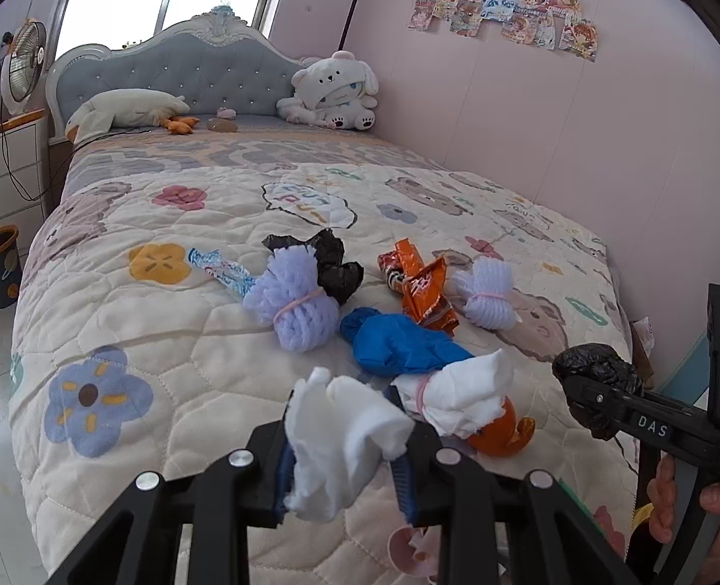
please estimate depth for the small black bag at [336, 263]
Roughly 270 millimeters

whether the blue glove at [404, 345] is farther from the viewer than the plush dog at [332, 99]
No

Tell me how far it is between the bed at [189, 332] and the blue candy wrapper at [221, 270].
Roughly 82 millimeters

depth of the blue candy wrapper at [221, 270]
Roughly 260 millimeters

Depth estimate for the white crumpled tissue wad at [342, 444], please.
Roughly 81 millimeters

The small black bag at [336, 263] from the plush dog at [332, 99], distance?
Roughly 2025 millimeters

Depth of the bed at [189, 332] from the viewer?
Roughly 193 millimeters

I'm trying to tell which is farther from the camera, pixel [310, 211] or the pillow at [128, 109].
The pillow at [128, 109]

